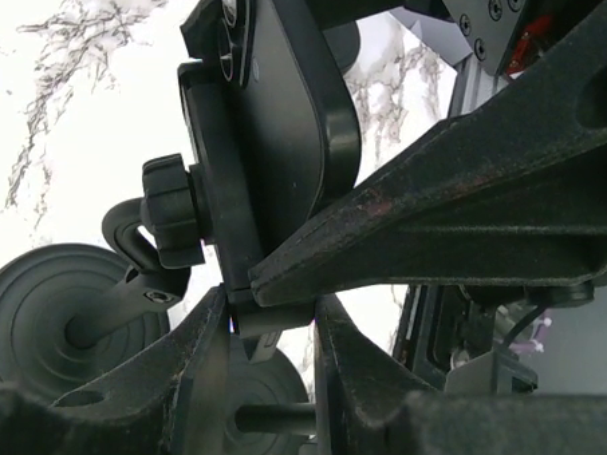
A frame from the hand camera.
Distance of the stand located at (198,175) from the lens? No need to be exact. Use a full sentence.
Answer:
Relative to the camera, the stand located at (198,175) sits at a depth of 146 mm.
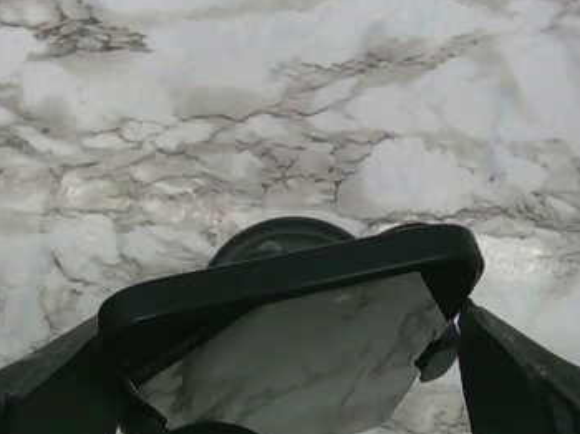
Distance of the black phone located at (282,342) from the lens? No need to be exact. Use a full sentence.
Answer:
Relative to the camera, the black phone located at (282,342) sits at a depth of 127 mm.
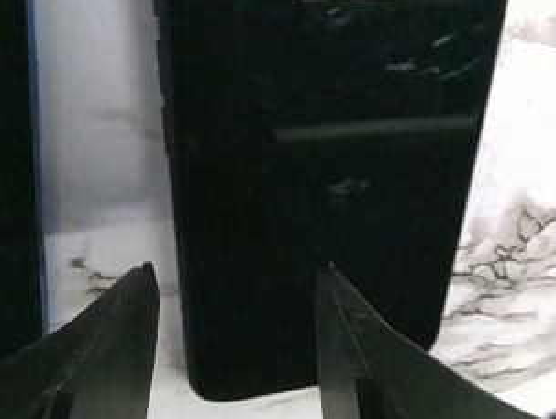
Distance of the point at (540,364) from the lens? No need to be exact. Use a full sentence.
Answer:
Relative to the camera, the point at (540,364) sits at a depth of 240 mm.
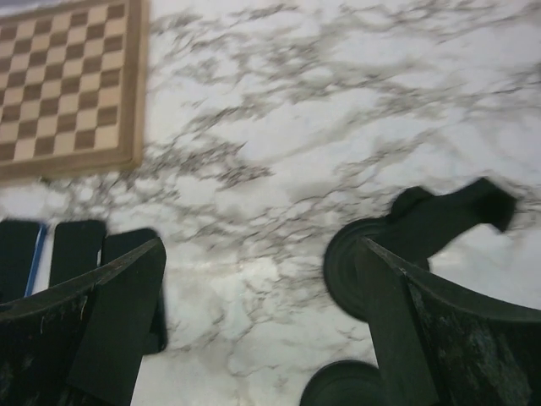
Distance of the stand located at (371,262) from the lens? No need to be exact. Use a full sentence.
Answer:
Relative to the camera, the stand located at (371,262) sits at a depth of 124 mm.
